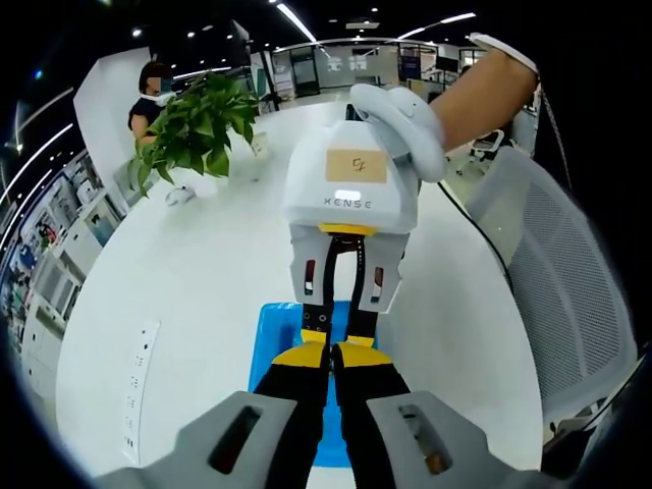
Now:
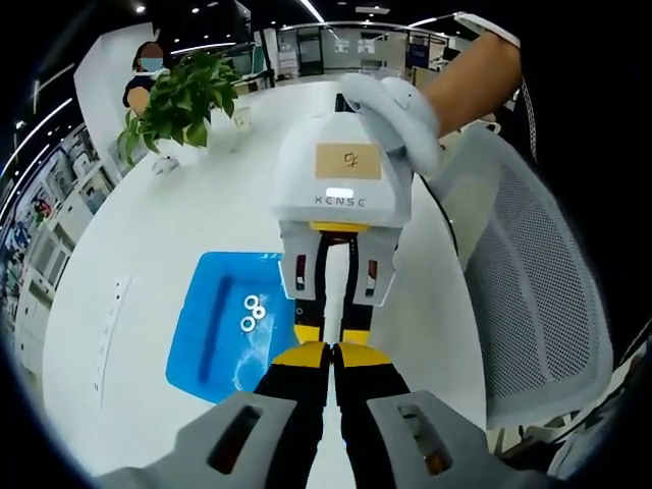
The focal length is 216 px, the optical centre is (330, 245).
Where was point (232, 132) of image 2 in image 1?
[251, 160]
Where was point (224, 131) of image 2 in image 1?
[244, 159]
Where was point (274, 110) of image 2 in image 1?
[288, 135]
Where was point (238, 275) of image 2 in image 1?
hidden
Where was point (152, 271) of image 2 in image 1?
[186, 319]
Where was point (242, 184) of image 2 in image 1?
[278, 218]
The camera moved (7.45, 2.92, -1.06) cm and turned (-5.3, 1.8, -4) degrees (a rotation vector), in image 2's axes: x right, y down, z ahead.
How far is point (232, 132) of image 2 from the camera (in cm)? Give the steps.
In image 1: (251, 160)
Lens distortion: too large to triangulate
Depth ≈ 64.4 cm
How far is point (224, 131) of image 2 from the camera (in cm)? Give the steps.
In image 1: (244, 159)
Lens distortion: too large to triangulate
Depth ≈ 66.8 cm
